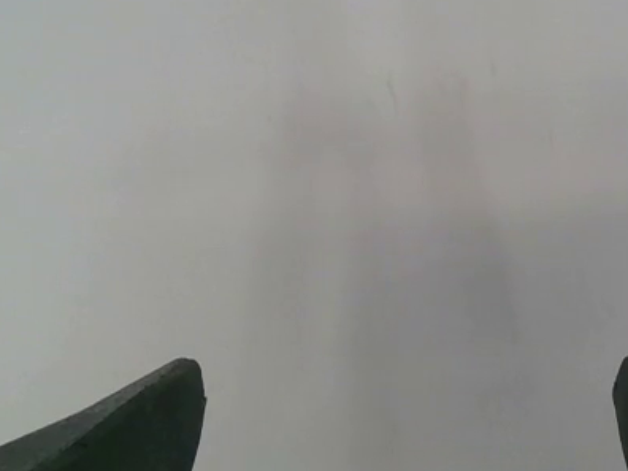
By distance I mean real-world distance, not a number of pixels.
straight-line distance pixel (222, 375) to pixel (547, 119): 174 mm
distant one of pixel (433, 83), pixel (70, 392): pixel (433, 83)
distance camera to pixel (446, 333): 246 mm
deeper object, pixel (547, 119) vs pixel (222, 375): pixel (547, 119)
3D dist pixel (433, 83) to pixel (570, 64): 64 mm
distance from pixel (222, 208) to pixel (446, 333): 108 mm
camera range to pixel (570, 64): 308 mm
